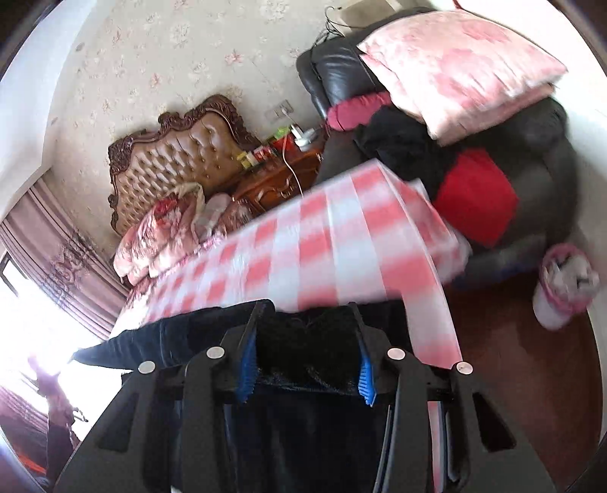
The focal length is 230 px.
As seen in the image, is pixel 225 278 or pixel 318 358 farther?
pixel 225 278

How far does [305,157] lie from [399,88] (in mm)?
561

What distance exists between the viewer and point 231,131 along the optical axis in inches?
51.41

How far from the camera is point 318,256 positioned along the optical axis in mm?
348

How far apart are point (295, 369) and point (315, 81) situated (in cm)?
120.4

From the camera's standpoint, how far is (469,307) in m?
0.728

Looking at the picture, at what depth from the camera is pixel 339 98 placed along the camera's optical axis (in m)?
0.882

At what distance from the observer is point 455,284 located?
692mm

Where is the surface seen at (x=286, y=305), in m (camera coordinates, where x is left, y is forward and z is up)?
(0.027, 0.320, -0.074)

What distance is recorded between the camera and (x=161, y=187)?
1673 mm

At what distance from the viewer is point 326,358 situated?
11.9 cm

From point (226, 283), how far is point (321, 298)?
9.41 inches

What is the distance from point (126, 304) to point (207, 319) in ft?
7.937

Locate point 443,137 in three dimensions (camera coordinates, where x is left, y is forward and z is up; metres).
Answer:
(-0.367, 0.492, 0.307)

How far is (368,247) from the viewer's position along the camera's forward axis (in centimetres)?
30.3

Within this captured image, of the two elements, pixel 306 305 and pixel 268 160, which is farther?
pixel 268 160

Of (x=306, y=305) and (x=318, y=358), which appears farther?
(x=306, y=305)
